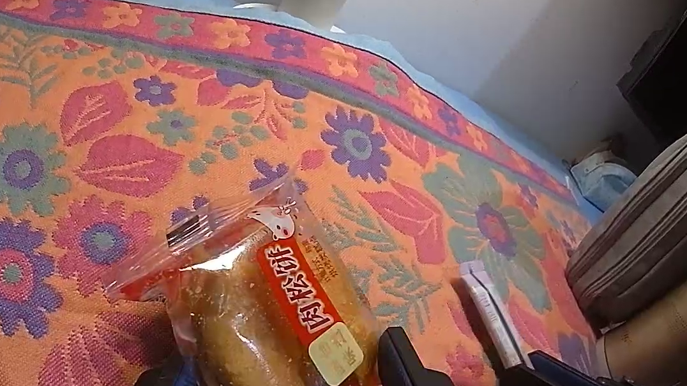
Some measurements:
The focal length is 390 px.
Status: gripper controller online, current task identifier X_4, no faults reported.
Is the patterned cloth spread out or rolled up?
Spread out
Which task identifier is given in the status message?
The task identifier given is X_4.
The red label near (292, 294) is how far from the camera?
about 10.2 centimeters
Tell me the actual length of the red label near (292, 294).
about 2.8 centimeters
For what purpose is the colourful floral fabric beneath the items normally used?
Covering a surface
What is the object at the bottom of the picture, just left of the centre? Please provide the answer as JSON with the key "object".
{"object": "packaged baked snack"}
